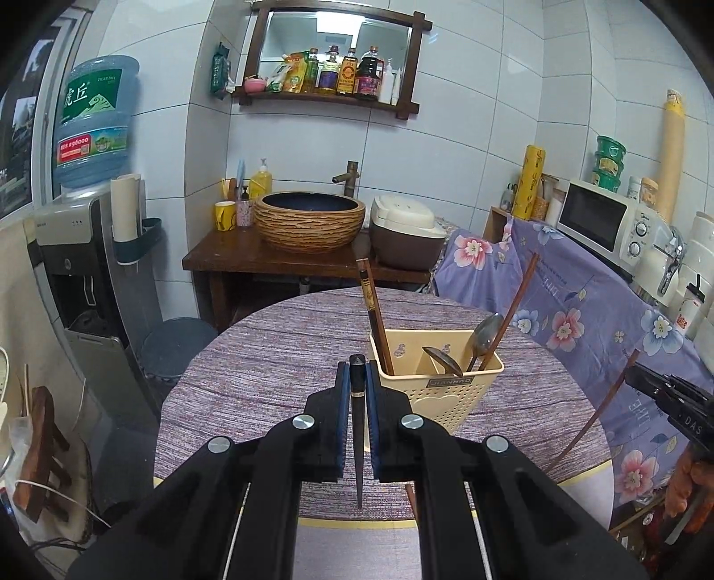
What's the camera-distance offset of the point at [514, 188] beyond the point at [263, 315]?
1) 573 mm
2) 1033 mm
1
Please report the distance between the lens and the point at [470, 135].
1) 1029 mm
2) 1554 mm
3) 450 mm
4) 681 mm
1
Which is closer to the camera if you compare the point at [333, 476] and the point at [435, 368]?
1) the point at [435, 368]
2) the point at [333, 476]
2
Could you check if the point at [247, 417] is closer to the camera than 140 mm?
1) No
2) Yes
1
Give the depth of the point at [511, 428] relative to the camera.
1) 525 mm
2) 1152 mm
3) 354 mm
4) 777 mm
3
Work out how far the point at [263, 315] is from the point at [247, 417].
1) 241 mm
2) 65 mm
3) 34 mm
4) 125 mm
1
